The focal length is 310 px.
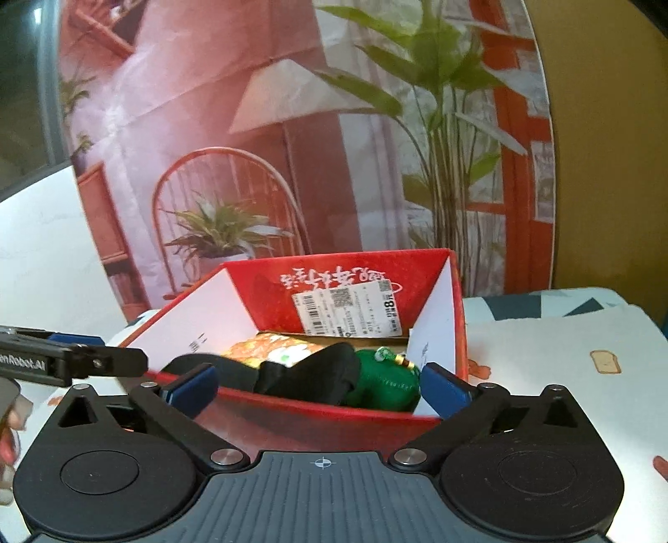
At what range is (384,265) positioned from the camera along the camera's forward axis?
0.364 metres

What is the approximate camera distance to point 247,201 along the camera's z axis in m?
0.663

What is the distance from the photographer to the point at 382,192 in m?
0.577

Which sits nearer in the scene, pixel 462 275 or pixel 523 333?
pixel 523 333

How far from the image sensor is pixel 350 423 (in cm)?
15.8

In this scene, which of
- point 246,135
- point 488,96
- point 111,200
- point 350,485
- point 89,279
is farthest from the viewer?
point 89,279

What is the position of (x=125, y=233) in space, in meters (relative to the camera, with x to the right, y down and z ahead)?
(-0.595, -0.179, 0.815)

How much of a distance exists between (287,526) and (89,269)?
4.477 feet

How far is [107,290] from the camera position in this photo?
1.085 metres

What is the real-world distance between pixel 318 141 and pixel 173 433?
59.5 centimetres

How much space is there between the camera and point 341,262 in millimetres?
384

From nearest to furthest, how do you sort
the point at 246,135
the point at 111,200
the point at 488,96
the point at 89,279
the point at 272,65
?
1. the point at 488,96
2. the point at 272,65
3. the point at 246,135
4. the point at 111,200
5. the point at 89,279

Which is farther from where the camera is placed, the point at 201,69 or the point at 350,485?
the point at 201,69

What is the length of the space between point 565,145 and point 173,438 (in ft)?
2.200

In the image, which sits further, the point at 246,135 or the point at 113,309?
the point at 113,309

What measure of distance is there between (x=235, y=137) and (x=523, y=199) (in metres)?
0.602

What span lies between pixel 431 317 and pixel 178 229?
0.687m

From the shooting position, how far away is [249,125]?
0.575m

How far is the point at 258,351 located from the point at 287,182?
364mm

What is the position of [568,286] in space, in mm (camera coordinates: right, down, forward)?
(531, -12, 509)

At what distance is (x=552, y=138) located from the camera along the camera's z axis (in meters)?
0.406

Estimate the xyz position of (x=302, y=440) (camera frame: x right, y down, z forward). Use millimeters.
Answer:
(-10, 93, 180)

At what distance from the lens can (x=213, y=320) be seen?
1.366ft
